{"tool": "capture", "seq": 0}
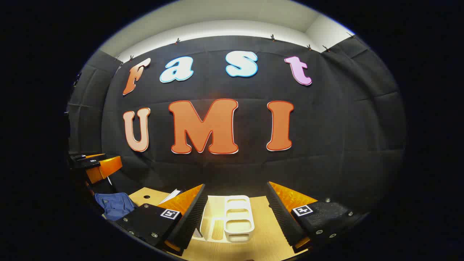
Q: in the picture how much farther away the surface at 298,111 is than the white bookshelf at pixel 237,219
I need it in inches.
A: About 10.2 inches.
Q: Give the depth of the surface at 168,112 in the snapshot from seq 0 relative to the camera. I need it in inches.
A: About 20.5 inches.
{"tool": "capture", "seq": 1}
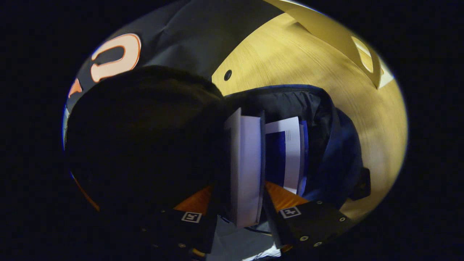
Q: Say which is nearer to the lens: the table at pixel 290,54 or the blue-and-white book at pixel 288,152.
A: The blue-and-white book.
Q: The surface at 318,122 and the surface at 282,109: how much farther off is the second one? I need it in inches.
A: About 2.0 inches.
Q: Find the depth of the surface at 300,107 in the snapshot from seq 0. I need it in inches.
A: About 21.6 inches.
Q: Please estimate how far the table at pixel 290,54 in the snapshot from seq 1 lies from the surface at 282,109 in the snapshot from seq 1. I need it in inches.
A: About 7.0 inches.
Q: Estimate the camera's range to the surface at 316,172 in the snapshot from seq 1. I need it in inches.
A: About 5.6 inches.
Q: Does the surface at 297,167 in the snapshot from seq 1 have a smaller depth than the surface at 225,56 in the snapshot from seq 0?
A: Yes.
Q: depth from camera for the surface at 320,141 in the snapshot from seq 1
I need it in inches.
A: About 5.7 inches.
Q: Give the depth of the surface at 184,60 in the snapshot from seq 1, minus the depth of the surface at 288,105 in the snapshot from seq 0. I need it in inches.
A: -7.0 inches.
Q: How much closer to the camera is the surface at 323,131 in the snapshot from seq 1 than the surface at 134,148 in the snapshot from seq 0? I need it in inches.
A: 15.3 inches.
